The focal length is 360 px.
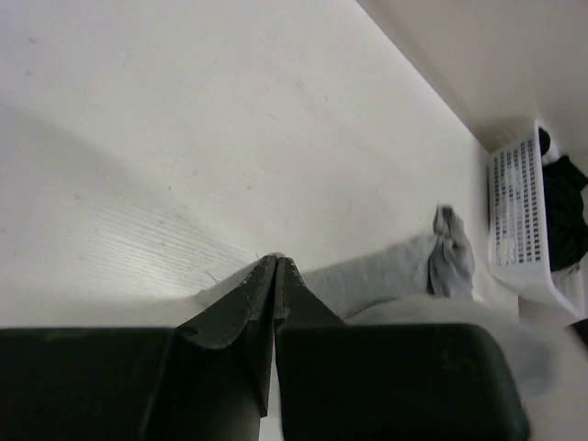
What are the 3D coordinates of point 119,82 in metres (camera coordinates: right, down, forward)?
(-0.129, -0.111, 0.274)

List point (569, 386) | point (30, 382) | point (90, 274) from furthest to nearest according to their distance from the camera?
point (569, 386) > point (90, 274) > point (30, 382)

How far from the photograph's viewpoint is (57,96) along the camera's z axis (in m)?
0.24

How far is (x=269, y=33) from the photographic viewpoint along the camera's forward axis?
15.38 inches

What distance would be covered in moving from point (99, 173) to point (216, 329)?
0.731ft

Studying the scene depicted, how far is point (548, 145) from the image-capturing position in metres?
0.67

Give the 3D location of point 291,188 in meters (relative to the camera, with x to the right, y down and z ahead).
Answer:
(0.005, -0.039, 0.376)

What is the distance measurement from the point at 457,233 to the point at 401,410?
59.8cm

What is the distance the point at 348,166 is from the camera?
0.45 meters

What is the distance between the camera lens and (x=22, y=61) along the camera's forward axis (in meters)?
0.23

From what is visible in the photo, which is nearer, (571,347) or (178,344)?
(178,344)

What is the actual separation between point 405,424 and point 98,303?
0.841 feet

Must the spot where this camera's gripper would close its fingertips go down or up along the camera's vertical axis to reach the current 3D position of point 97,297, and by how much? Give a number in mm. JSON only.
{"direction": "down", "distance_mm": 32}

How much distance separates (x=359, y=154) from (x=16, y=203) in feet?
1.20

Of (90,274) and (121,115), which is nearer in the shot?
(90,274)

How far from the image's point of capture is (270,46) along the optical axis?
38.9 cm

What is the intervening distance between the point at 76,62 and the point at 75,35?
22 mm

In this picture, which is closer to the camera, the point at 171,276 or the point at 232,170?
the point at 171,276

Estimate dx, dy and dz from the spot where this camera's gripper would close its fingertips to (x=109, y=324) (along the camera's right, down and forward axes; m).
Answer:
(-0.117, 0.051, 0.094)

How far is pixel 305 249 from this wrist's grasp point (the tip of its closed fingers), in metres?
0.23

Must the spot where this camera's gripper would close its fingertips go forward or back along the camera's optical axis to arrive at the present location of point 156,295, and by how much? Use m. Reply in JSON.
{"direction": "forward", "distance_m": 0.118}

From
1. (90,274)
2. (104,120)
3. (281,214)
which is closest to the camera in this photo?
(90,274)

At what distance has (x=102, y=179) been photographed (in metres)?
0.26

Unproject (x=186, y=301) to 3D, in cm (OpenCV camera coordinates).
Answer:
(-7.9, 6.0, 28.2)

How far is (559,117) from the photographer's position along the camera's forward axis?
0.68 m

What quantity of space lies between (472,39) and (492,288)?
446 millimetres

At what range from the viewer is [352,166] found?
450 mm
